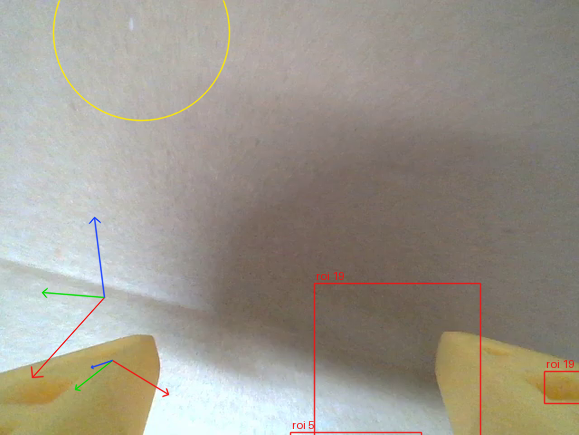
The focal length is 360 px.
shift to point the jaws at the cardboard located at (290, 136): left 2 mm and up 45 mm
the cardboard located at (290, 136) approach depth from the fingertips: 50 mm
